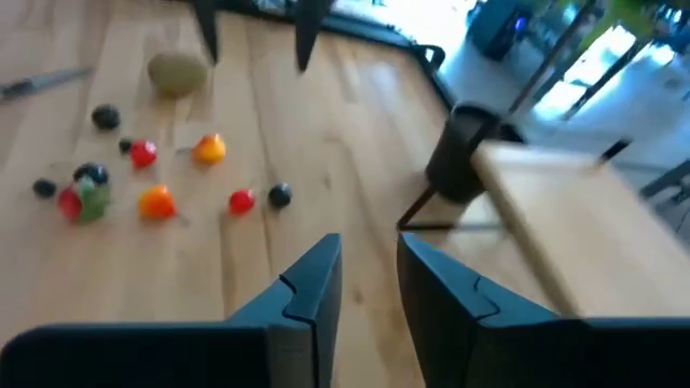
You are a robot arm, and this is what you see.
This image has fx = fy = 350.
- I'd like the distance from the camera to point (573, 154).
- 0.378 m
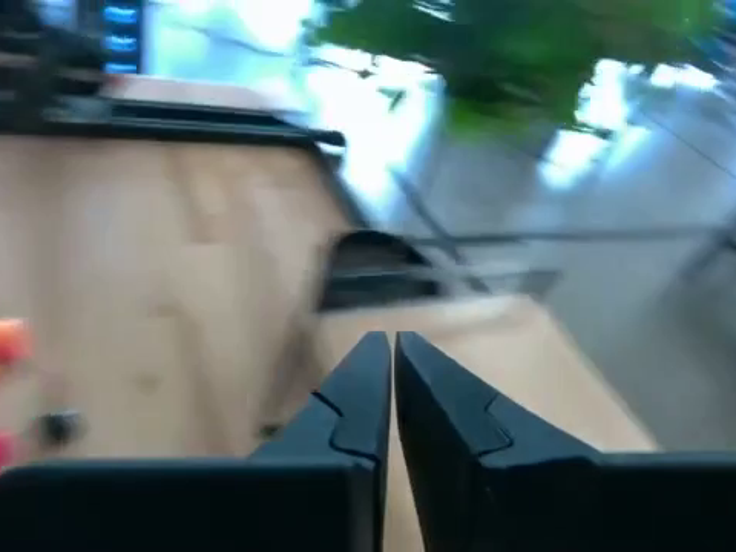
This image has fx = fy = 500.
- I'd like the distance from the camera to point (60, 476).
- 0.035 m
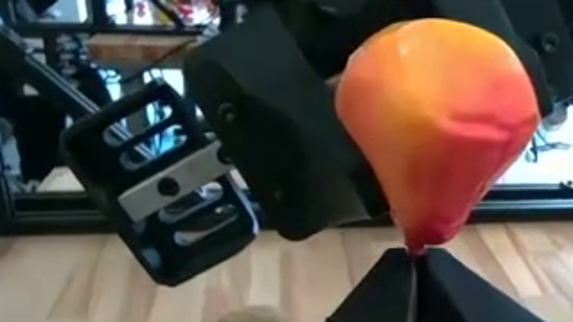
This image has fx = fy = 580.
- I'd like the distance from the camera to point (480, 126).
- 0.076 m
